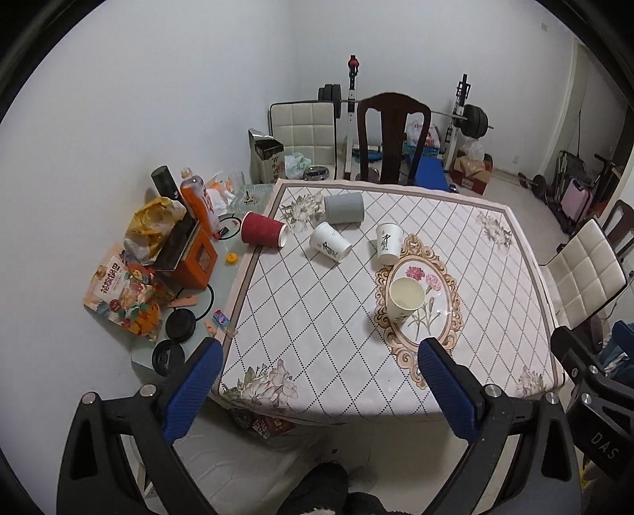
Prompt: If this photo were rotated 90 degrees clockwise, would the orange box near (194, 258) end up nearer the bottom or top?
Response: top

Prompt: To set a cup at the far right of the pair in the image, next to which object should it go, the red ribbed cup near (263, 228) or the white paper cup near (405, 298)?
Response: the white paper cup

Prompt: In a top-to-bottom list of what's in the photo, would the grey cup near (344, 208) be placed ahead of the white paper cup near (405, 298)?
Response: yes

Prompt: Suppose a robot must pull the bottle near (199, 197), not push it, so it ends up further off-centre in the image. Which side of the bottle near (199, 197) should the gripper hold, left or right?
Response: left

